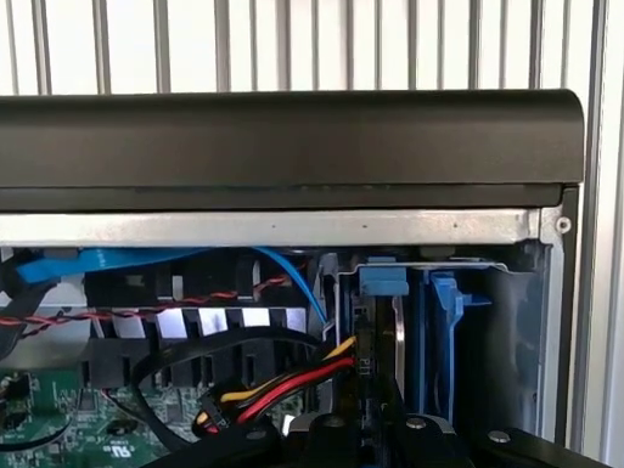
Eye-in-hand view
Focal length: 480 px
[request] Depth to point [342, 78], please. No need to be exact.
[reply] ~32 cm
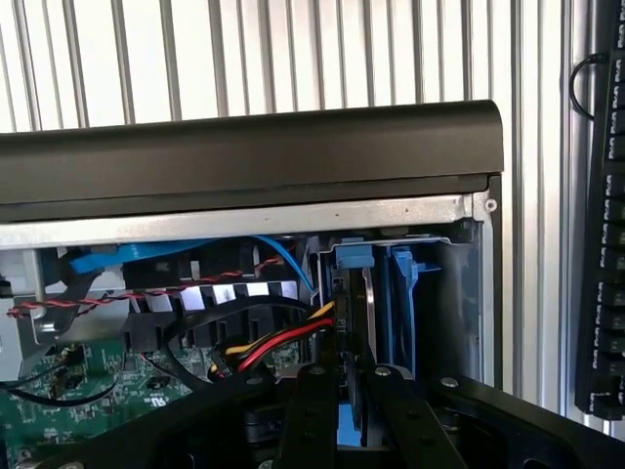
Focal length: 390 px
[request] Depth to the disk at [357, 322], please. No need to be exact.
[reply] ~18 cm
